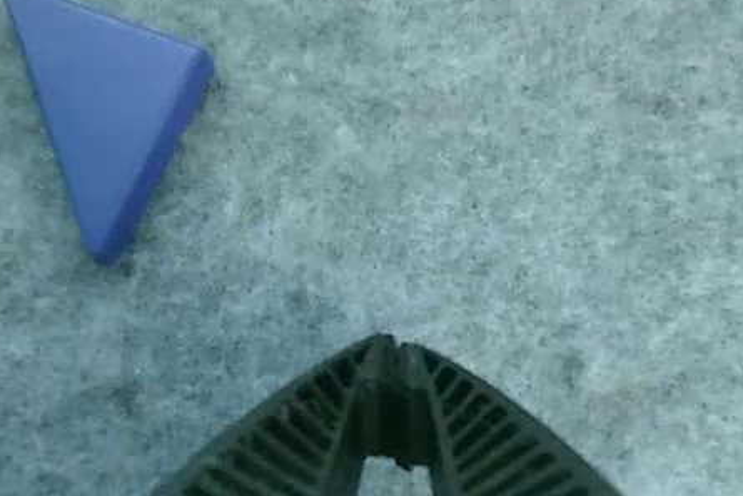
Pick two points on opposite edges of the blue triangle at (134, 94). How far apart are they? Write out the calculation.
Actual size ≈ 3.3 cm
Edge pixels: (47, 123), (212, 69)
Apparent size = √((212 - 47)² + (123 - 69)²) = 174 px
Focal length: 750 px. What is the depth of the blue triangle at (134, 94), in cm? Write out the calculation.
Depth = focal length × actual size / apparent size = 750 × 3.3 / 174 = 14.2 cm
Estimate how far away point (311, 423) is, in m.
0.103
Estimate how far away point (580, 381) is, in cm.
14.2
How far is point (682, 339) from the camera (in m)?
0.143
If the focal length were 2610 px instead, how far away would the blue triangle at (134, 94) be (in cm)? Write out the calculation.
Depth = focal length × actual size / apparent size = 2610 × 3.3 / 174 = 49.5 cm
